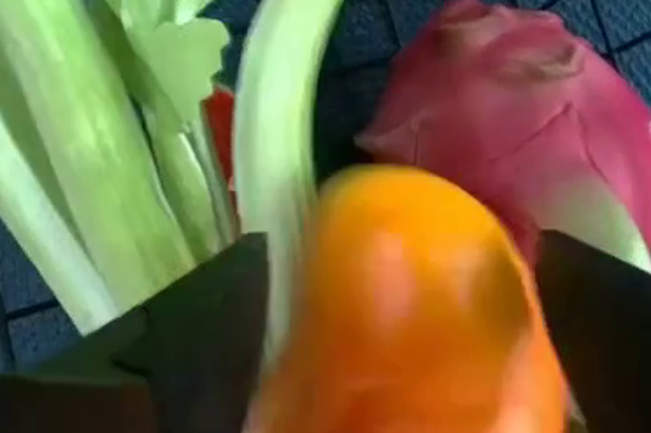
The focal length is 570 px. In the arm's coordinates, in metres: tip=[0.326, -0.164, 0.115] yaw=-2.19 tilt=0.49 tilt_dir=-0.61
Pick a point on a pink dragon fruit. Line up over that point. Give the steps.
Pink dragon fruit: pixel (539, 120)
Spot straight below the gripper: (409, 251)
Error right in the image ≈ 0.034 m
Error up in the image ≈ 0.032 m
Image right, in the arm's axes = (cos(yaw), sin(yaw)) = (cos(-2.19), sin(-2.19)) = (-0.580, -0.814)
Image up, in the arm's axes = (-sin(yaw), cos(yaw)) = (0.814, -0.580)
Move = error right · image right + error up · image up = 0.034 · (-0.580, -0.814) + 0.032 · (0.814, -0.580) = (0.006, -0.046) m
New position = tip + move = (0.326, -0.164) + (0.006, -0.046) = (0.332, -0.210) m
Length of the move = √(0.006² + (-0.046)²) = 0.046 m
Lined up before moving (within 0.02 m)? 0.046 ≥ 0.02, so no
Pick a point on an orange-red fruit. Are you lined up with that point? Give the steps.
Orange-red fruit: pixel (400, 314)
Spot straight below the gripper: (409, 251)
Error right in the image ≈ -0.002 m
Error up in the image ≈ -0.013 m
Image right, in the arm's axes = (cos(yaw), sin(yaw)) = (cos(-2.19), sin(-2.19)) = (-0.580, -0.814)
Image up, in the arm's axes = (-sin(yaw), cos(yaw)) = (0.814, -0.580)
Move = error right · image right + error up · image up = -0.002 · (-0.580, -0.814) + (-0.013) · (0.814, -0.580) = (-0.009, 0.009) m
New position = tip + move = (0.326, -0.164) + (-0.009, 0.009) = (0.317, -0.155) m
Length of the move = √((-0.009)² + 0.009²) = 0.013 m
Lined up (within 0.02 m)? 0.013 < 0.02, so yes
